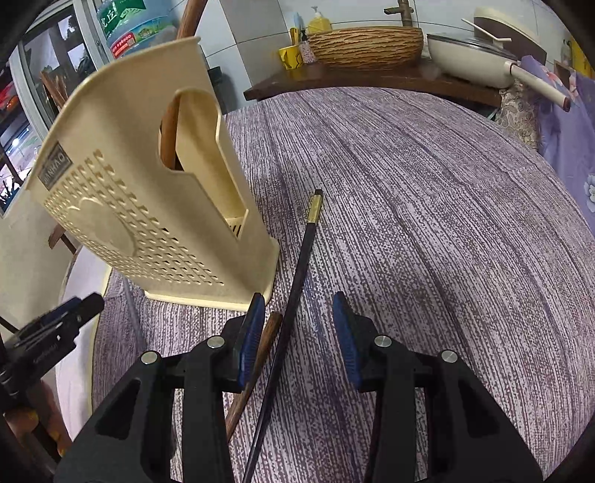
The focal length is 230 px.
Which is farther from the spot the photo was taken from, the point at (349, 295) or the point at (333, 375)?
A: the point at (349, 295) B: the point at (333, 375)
A: the point at (349, 295)
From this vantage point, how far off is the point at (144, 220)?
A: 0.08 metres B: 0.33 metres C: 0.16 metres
A: 0.08 metres
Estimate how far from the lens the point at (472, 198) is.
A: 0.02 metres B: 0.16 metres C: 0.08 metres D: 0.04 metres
B: 0.16 metres
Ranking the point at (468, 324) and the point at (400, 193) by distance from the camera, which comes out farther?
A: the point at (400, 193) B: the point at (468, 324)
A: the point at (400, 193)
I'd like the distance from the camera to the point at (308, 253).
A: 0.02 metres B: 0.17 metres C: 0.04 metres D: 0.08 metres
B: 0.17 metres
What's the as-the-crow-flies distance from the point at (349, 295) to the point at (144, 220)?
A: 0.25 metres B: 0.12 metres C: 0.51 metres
B: 0.12 metres
